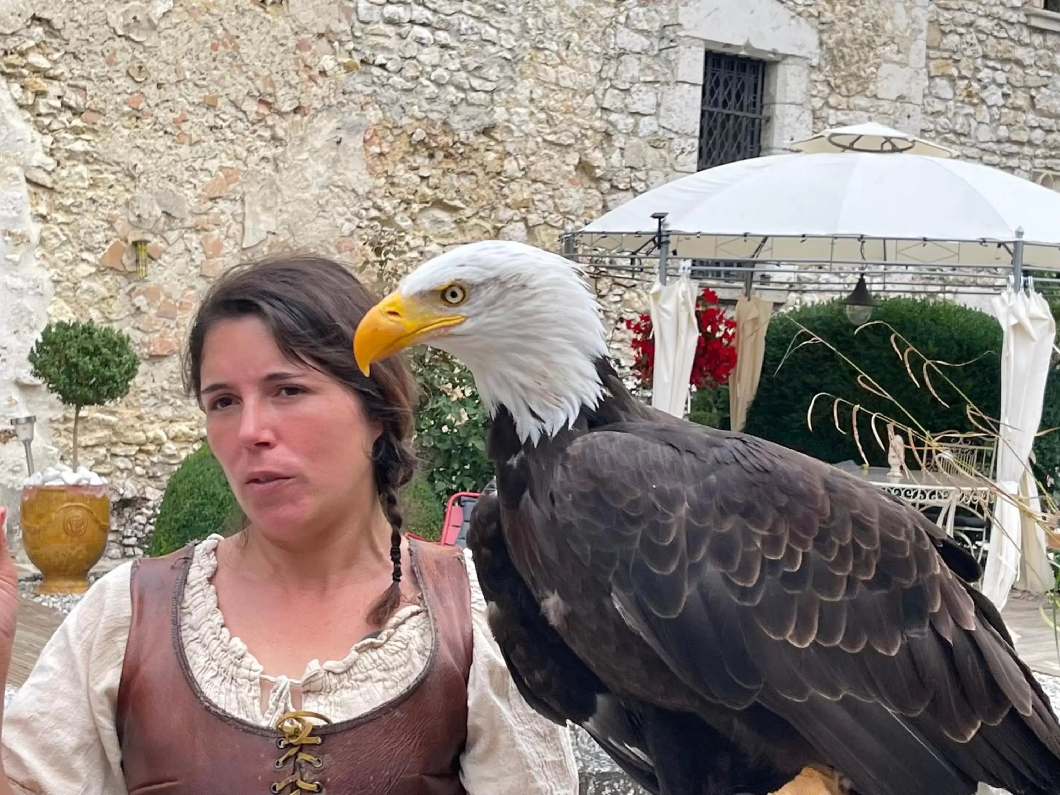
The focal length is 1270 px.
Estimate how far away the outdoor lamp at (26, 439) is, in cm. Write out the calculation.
Opposite edges: (13, 417), (33, 475)
Physical size ~ 33.1 cm
Apparent size = sqrt((33 - 13)**2 + (475 - 417)**2) = 61 px
Depth = focal length * physical size / apparent size = 1270 * 33.1 / 61 = 689.1 cm
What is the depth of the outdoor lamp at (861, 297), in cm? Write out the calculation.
Opposite edges: (863, 274), (858, 326)
Physical size ~ 36.9 cm
Apparent size = sqrt((863 - 858)**2 + (326 - 274)**2) = 52 px
Depth = focal length * physical size / apparent size = 1270 * 36.9 / 52 = 901.2 cm
